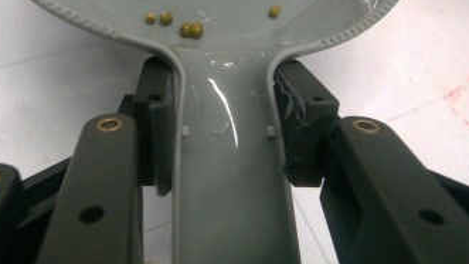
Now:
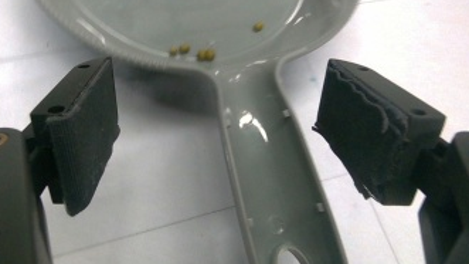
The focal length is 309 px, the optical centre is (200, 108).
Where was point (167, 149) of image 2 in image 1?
hidden
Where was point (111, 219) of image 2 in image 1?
hidden
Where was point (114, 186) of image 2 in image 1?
hidden
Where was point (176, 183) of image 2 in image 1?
hidden
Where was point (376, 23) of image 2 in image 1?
hidden
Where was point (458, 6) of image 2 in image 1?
out of view
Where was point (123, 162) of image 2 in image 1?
hidden
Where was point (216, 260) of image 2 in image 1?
out of view
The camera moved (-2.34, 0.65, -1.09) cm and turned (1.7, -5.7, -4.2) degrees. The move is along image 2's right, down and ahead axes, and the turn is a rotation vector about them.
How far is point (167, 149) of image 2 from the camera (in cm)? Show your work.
Same point in image 1: hidden, so can't triangulate
Estimated depth ≈ 14.3 cm
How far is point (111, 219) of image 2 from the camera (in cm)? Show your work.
Same point in image 1: hidden, so can't triangulate
Estimated depth ≈ 12.8 cm
